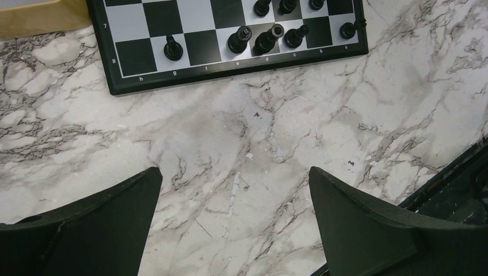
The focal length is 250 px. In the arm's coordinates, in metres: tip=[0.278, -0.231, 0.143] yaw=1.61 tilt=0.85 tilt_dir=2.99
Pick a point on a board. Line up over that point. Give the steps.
Board: at (134, 23)
Spot straight below the gripper: (213, 153)
Error right in the image ≈ -0.076 m
Error up in the image ≈ 0.125 m
Image right, in the arm's axes = (cos(yaw), sin(yaw)) = (cos(1.61), sin(1.61)) = (-0.039, 0.999)
Image up, in the arm's axes = (-sin(yaw), cos(yaw)) = (-0.999, -0.039)
Move = error right · image right + error up · image up = -0.076 · (-0.039, 0.999) + 0.125 · (-0.999, -0.039) = (-0.122, -0.081) m
Goal = tip + move = (0.278, -0.231) + (-0.122, -0.081) = (0.156, -0.312) m
Length of the move = √((-0.122)² + (-0.081)²) = 0.146 m
Lined up already (within 0.02 m)? 0.146 ≥ 0.02, so no
